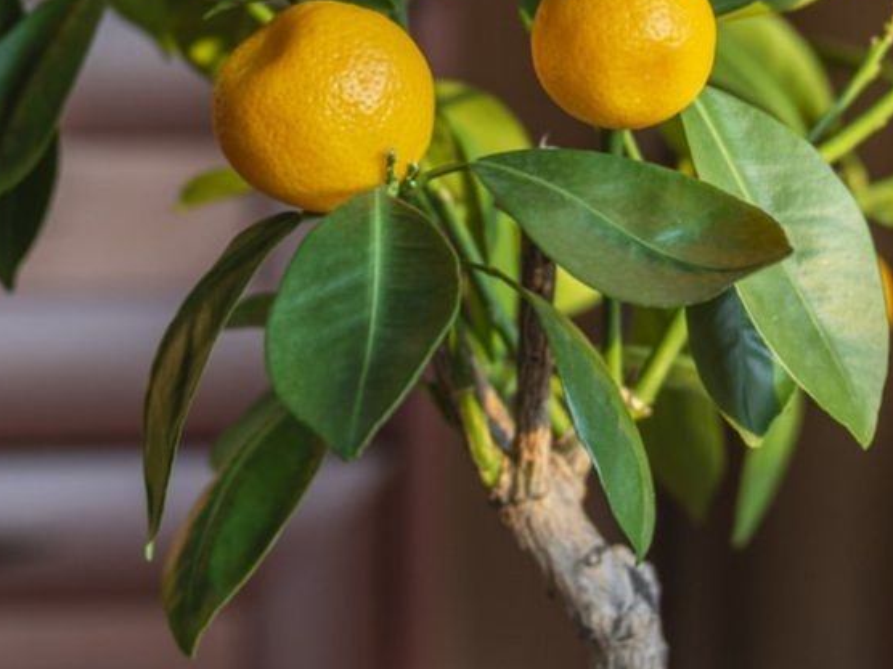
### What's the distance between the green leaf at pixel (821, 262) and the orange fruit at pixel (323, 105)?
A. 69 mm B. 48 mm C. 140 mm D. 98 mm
D

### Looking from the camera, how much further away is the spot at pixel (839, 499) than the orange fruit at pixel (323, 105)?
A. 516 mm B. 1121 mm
B

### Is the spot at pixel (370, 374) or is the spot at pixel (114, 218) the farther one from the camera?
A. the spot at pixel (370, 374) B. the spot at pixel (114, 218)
B

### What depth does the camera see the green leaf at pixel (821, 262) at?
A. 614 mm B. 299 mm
A

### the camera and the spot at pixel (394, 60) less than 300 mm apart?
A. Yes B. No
B

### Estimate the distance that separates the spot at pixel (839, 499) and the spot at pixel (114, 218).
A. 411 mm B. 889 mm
A

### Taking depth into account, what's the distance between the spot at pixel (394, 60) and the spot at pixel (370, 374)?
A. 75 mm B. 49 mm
A

